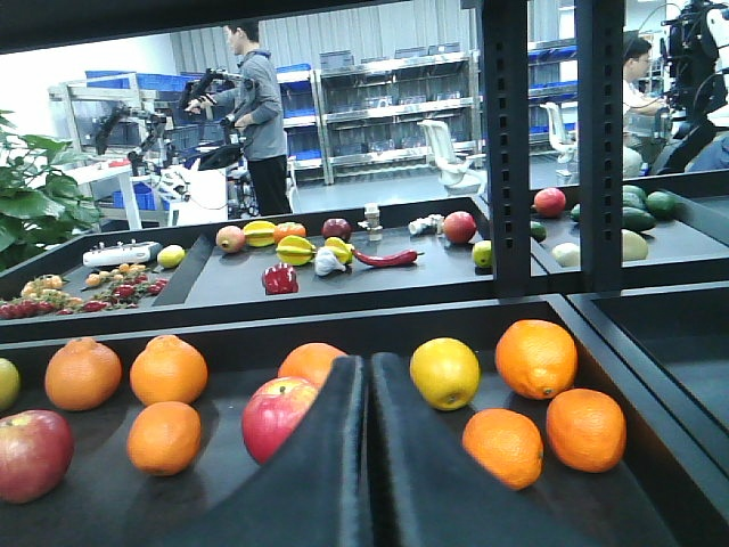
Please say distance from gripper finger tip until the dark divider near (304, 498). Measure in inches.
2
